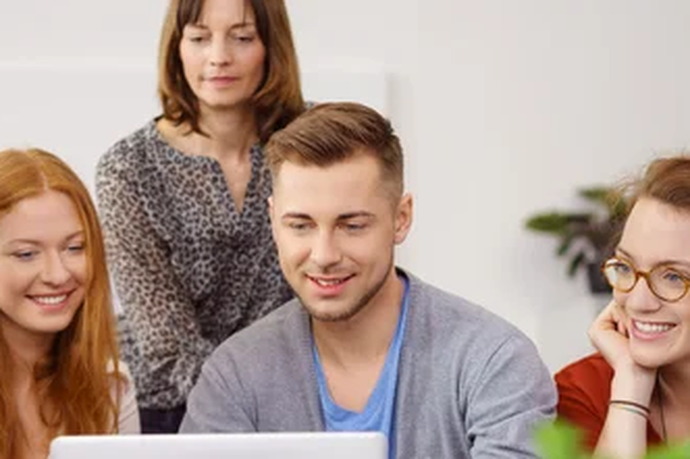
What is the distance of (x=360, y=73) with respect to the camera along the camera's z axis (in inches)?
181

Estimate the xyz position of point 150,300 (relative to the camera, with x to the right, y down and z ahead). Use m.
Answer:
(-0.37, 0.14, 2.73)

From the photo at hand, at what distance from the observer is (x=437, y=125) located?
15.4 feet

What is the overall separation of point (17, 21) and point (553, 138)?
177cm

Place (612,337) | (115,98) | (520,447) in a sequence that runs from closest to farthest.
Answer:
(520,447) < (612,337) < (115,98)

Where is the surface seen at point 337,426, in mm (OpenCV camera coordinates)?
(-11, 296, 2143)

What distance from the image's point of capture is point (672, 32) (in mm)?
4899

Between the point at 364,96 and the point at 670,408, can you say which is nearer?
the point at 670,408

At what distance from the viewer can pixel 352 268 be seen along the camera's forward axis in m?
2.15

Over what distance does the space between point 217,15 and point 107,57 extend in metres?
1.76

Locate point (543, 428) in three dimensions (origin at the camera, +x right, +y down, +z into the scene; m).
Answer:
(0.08, 0.09, 0.62)

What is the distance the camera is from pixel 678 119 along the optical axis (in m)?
4.89

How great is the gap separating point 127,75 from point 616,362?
2509mm

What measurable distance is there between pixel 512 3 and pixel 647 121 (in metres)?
0.60

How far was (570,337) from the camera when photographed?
15.6 feet

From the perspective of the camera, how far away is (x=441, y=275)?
185 inches

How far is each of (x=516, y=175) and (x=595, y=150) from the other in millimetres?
282

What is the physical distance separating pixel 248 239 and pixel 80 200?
0.48m

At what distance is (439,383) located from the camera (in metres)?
2.13

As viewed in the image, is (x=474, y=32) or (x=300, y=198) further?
(x=474, y=32)

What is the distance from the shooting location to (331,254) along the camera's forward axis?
6.99 feet

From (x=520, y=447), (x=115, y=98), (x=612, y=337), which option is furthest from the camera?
(x=115, y=98)
